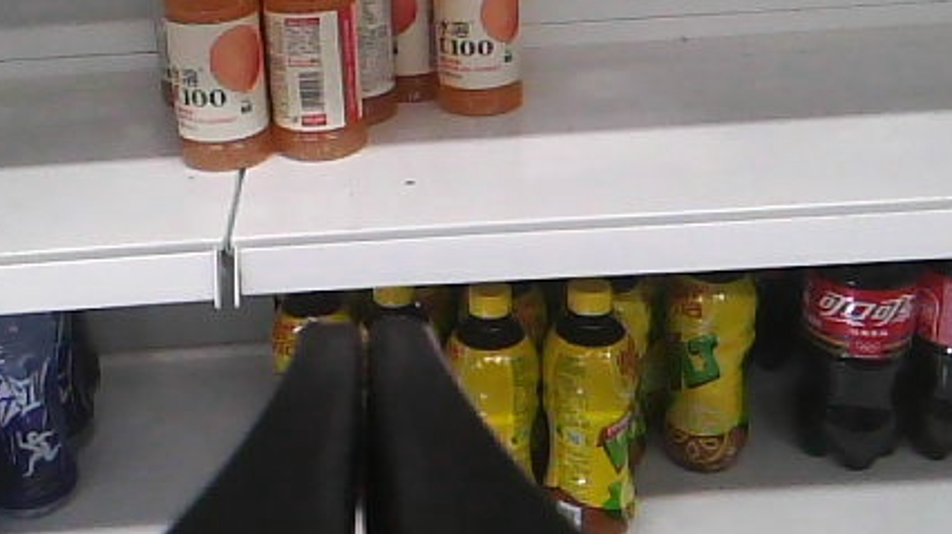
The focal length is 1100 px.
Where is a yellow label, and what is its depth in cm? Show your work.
Position in the image: (593, 383)
Edge pixels: (551, 421), (631, 423)
Size in the image = sqrt((631 - 551)^2 + (423 - 421)^2) = 80 px
Physical size: about 5.5 cm
Distance = focal length * physical size / size in the image = 1100 * 5.5 / 80 = 75.6 cm
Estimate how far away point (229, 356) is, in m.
1.07
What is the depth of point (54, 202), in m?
0.72
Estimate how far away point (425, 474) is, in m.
0.09
